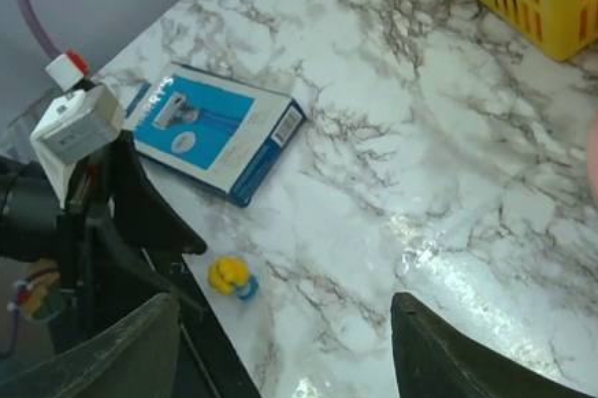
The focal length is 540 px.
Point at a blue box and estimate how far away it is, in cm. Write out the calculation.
Pixel: (218, 130)
Opposite edges: (184, 174), (233, 80)
Apparent span = √((233 − 184)² + (174 − 80)²) = 106 px
Real span ≈ 11.4 cm
Distance from the camera = focal length × real span / apparent span = 540 × 11.4 / 106 = 58.1 cm
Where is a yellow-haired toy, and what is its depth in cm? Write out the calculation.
Pixel: (230, 276)
Opposite edges: (225, 295), (242, 262)
Apparent span = √((242 − 225)² + (295 − 262)²) = 37 px
Real span ≈ 3.0 cm
Distance from the camera = focal length × real span / apparent span = 540 × 3.0 / 37 = 43.8 cm
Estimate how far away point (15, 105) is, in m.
0.738
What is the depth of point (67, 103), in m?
0.322
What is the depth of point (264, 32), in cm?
62.1
